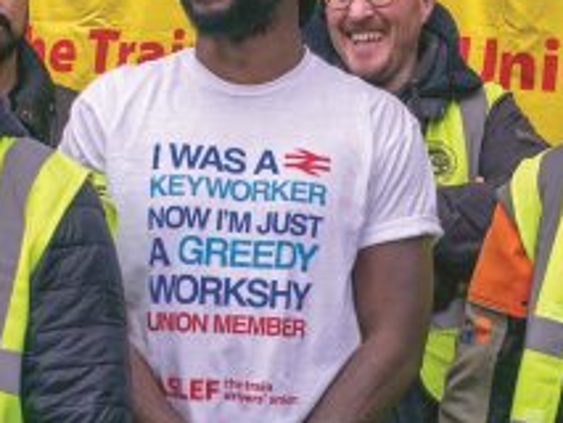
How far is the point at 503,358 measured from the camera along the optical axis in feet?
10.1

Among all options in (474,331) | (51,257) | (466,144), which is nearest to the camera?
(51,257)

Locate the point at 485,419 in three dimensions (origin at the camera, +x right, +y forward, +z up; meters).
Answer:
(0.41, 3.10, -0.42)

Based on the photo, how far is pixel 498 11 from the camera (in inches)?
218

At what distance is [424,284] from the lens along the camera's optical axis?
297 centimetres

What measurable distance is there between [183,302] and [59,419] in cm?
46

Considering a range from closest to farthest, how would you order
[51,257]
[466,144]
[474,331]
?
[51,257] → [474,331] → [466,144]

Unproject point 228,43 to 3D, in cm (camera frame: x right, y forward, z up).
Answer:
(-10, 297, 32)

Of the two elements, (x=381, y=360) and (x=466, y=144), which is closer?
(x=381, y=360)

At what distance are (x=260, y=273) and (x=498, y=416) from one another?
0.58 metres

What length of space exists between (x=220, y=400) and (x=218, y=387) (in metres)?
0.02

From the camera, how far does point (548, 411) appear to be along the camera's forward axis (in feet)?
9.73

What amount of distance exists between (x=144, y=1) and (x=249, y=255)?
3.37 meters

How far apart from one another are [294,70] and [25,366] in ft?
2.86

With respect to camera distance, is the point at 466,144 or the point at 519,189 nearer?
the point at 519,189

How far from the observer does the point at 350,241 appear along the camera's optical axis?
2915 millimetres

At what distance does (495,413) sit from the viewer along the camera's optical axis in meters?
3.06

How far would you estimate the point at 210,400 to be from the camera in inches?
112

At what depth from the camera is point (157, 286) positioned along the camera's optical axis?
286 centimetres

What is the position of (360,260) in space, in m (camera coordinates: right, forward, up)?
(0.15, 2.94, -0.09)

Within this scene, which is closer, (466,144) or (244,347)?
(244,347)

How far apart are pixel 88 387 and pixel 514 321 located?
99 cm

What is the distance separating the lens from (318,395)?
9.43 ft
